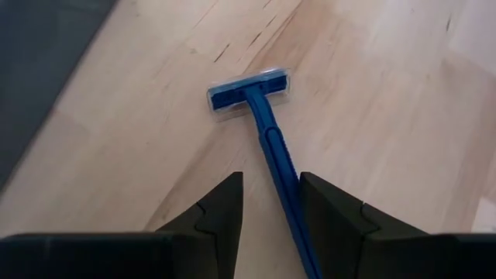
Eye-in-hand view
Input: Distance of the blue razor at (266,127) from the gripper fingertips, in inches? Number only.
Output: 1.0
